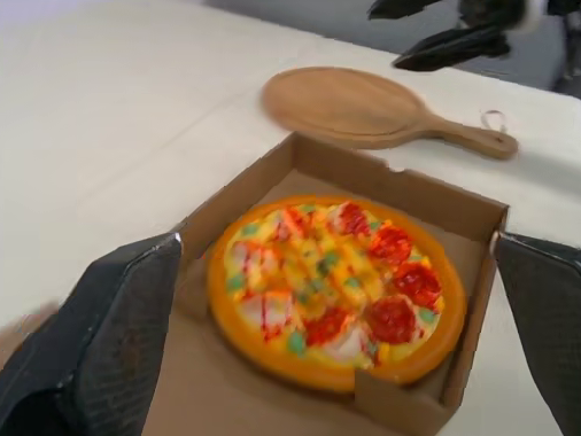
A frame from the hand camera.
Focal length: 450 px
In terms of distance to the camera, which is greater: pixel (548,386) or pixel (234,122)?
Pixel (234,122) is further away.
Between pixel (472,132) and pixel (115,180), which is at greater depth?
The more distant is pixel (472,132).
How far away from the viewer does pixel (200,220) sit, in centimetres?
I'd say 32.5cm.
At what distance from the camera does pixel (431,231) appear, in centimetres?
Somewhere near 37.4cm.
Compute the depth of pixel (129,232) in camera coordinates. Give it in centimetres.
Approximately 36.3cm.
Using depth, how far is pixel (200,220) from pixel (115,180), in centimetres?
Best guess: 13.6cm.
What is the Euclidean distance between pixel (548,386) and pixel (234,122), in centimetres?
About 47.3cm apart.
